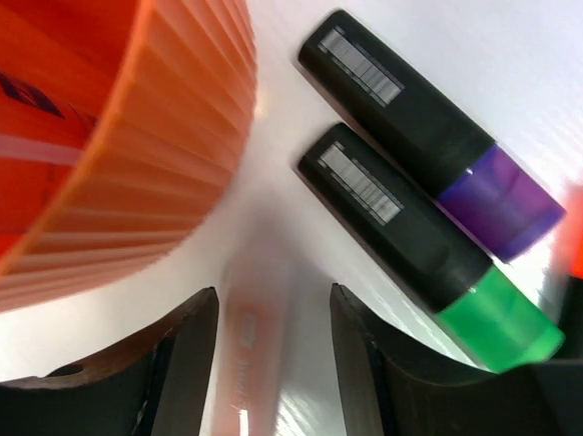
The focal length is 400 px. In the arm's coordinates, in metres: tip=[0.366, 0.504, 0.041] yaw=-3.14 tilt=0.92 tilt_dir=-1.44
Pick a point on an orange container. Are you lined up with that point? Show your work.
Orange container: pixel (163, 69)
Where the gripper would land if it went straight down: (275, 292)
Gap right in the picture ≈ -0.003 m
Gap up in the picture ≈ 0.047 m
Picture right, in the arm's axes = (cos(yaw), sin(yaw)) = (cos(-3.14), sin(-3.14)) = (-1.000, -0.002)
Picture up, in the arm's axes = (-sin(yaw), cos(yaw)) = (0.002, -1.000)
Move = gap right × picture right + gap up × picture up = -0.003 × (-1.000, -0.002) + 0.047 × (0.002, -1.000) = (0.003, -0.047) m
New position = tip + move = (0.366, 0.504) + (0.003, -0.047) = (0.369, 0.457) m
Length of the move = √(0.003² + (-0.047)²) = 0.047 m
Lined up (within 0.02 m)? 0.047 ≥ 0.02, so no
